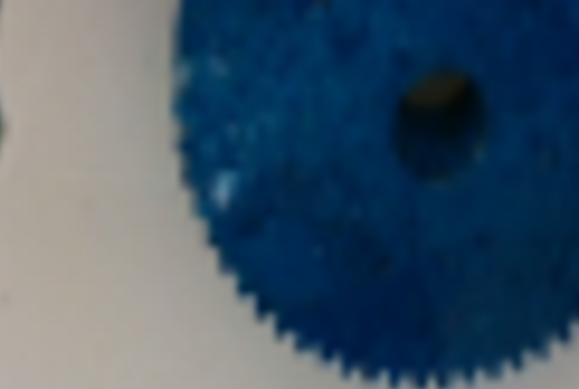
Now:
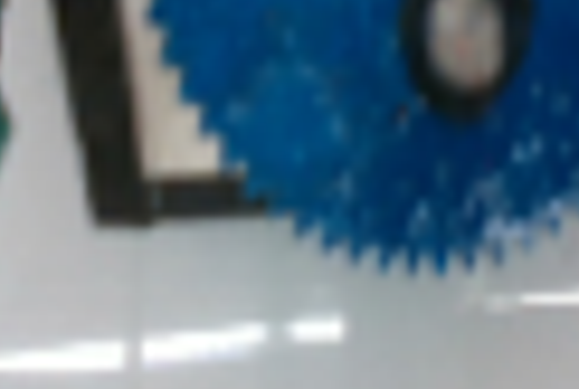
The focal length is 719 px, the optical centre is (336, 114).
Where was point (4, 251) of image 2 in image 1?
out of view
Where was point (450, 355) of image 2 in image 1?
out of view
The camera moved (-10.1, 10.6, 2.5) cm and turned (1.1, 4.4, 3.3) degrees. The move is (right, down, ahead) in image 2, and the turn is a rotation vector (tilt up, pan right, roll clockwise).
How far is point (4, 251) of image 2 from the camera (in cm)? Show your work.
Same point in image 1: out of view, so can't triangulate
Estimated depth ≈ 27.9 cm
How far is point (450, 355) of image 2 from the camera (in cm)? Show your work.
Same point in image 1: out of view, so can't triangulate
Estimated depth ≈ 28.4 cm
